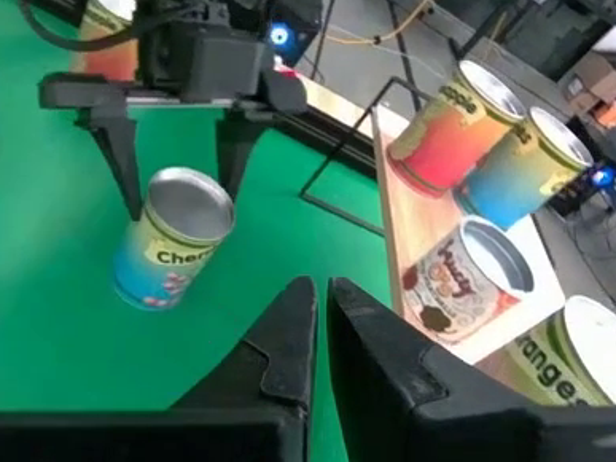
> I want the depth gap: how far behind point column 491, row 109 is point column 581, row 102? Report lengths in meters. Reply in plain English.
4.156 m behind.
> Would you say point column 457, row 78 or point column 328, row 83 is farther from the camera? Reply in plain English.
Farther: point column 328, row 83
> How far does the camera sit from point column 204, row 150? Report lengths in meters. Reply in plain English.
Point column 204, row 150 sits about 0.589 m away.
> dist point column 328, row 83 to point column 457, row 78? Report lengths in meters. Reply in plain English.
It comes to 2.489 m.
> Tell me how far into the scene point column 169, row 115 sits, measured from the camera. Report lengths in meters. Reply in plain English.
Approximately 0.598 m.
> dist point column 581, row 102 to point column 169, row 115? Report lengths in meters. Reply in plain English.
Somewhere around 4.798 m.
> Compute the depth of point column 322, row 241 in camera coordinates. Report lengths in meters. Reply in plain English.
It's about 0.600 m away.
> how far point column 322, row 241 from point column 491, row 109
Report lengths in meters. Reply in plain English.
About 0.251 m apart.
